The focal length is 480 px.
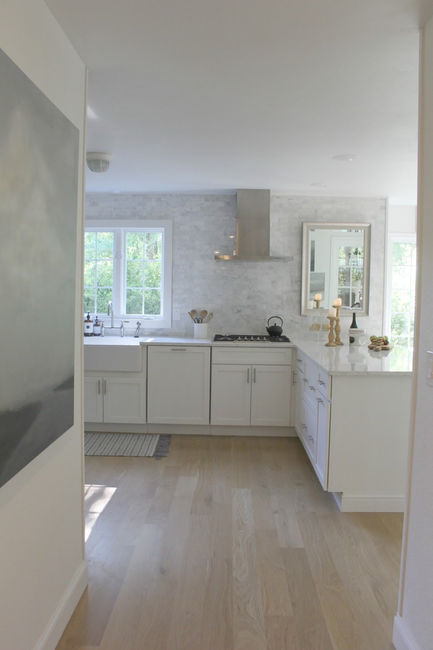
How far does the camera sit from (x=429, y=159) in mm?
1718

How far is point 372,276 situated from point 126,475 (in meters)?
3.14

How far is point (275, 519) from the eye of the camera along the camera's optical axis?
2.89 m

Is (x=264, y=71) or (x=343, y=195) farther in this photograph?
(x=343, y=195)

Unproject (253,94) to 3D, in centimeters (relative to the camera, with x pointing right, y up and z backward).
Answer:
(19, 115, -239)

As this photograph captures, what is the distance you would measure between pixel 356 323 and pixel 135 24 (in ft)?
11.9

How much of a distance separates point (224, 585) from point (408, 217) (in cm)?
450

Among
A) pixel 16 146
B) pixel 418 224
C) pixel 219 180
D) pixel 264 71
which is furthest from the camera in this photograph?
pixel 219 180

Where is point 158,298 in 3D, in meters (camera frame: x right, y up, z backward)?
(-0.61, 0.28, -5.07)

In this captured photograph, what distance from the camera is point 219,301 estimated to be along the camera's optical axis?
4992mm

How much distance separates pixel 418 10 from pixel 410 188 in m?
3.07

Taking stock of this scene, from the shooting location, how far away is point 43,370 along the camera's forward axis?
1.64 metres

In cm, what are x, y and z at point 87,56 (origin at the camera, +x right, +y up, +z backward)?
(-55, 114, -203)

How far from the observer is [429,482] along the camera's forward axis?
5.44 ft

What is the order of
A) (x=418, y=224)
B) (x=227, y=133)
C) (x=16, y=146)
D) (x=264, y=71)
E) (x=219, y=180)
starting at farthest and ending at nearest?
(x=219, y=180) > (x=227, y=133) > (x=264, y=71) > (x=418, y=224) > (x=16, y=146)

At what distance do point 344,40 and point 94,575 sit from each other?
2.58 metres

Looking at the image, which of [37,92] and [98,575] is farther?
[98,575]

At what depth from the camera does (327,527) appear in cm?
280

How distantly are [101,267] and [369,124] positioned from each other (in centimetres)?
316

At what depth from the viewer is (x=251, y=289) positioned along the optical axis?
196 inches

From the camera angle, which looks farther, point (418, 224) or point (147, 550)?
point (147, 550)

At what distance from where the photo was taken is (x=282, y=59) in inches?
79.9

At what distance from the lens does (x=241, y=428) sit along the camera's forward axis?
453 centimetres
